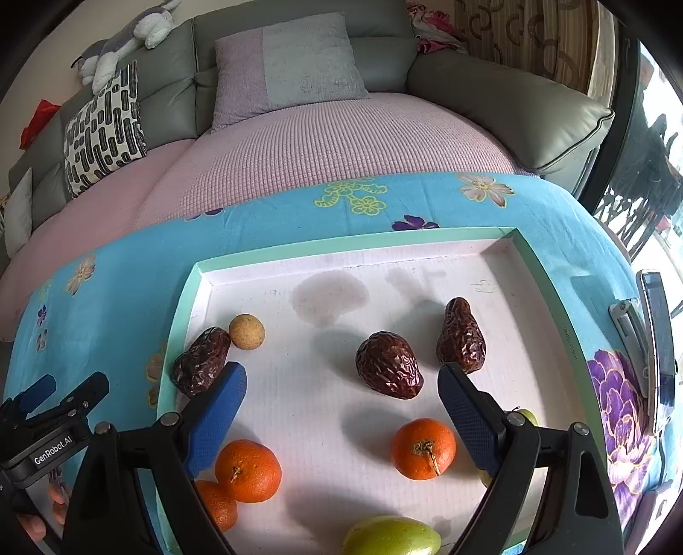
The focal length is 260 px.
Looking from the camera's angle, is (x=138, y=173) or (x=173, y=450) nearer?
(x=173, y=450)

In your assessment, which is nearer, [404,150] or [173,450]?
[173,450]

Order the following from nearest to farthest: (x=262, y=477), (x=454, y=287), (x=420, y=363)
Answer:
(x=262, y=477), (x=420, y=363), (x=454, y=287)

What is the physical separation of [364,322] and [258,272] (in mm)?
99

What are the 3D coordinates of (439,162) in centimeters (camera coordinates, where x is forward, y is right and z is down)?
(33.6, 14.8, -19.7)

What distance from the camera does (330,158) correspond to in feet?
1.12

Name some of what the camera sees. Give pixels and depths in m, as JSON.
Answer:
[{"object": "small tan fruit", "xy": [246, 332], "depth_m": 0.166}, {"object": "wrinkled dark date", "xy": [389, 370], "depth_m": 0.137}, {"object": "oranges", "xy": [424, 448], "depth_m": 0.108}, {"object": "green-rimmed tray", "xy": [342, 246], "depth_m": 0.203}]

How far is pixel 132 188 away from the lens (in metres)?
0.44

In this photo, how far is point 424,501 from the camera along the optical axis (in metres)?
0.11

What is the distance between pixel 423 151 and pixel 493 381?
336mm

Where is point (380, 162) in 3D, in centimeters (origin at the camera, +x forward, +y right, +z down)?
(33.4, 5.7, -18.5)

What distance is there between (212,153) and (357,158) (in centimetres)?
29.1

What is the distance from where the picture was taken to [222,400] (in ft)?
0.27

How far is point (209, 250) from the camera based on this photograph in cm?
24.9

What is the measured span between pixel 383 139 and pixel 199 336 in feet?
1.22

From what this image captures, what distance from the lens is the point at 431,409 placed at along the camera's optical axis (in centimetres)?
14.6

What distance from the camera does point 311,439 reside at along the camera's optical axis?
143 millimetres

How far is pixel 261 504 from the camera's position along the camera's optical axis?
11.8 centimetres
